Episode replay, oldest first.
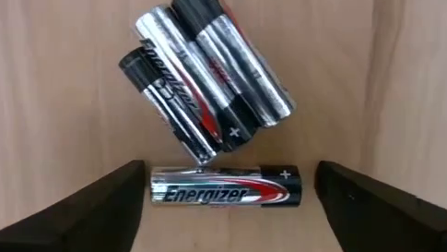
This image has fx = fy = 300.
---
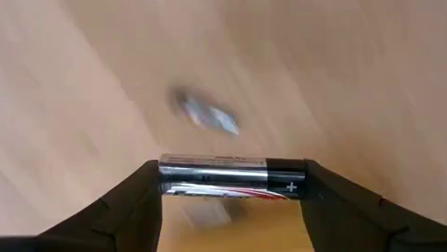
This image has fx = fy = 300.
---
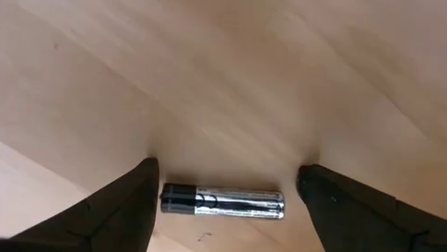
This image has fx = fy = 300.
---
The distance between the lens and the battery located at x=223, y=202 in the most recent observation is 0.101m.
